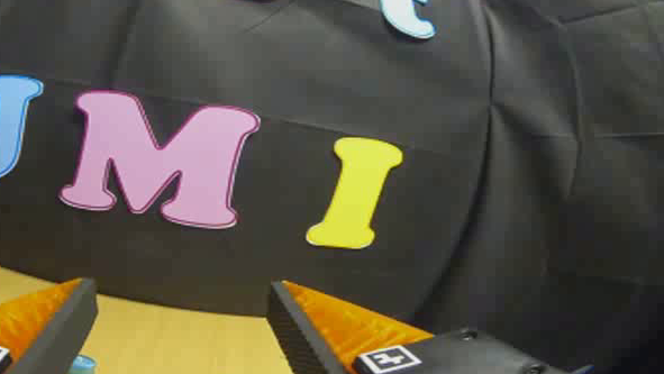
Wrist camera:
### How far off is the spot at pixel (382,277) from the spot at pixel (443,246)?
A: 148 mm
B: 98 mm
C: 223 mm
C

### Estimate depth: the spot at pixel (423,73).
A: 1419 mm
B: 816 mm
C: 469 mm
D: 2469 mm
B

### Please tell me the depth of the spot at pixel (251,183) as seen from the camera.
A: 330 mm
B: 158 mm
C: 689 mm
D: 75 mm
C

